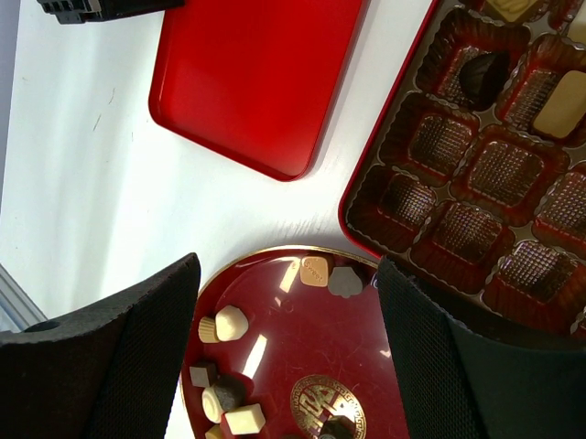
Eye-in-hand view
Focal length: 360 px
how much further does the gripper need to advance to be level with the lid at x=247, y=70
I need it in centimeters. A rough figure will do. 20 centimeters
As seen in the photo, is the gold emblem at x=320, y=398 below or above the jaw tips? below
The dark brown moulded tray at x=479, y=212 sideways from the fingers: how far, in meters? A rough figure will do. right 0.10 meters
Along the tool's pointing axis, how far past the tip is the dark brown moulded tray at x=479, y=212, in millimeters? 43 millimeters
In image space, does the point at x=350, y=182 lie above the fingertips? yes
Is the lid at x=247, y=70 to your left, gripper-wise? yes
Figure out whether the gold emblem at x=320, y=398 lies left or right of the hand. right
